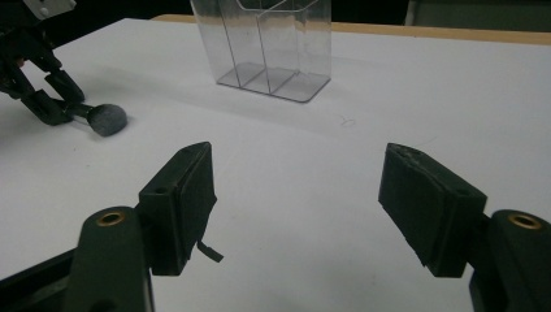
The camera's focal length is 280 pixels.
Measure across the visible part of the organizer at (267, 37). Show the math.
Physical span ≈ 13.1 cm
Edge pixels: (207, 51), (330, 51)
Apparent span = 330 − 207 = 123 px
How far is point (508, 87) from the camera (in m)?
0.252
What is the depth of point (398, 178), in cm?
8.9
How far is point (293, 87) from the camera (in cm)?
27.1
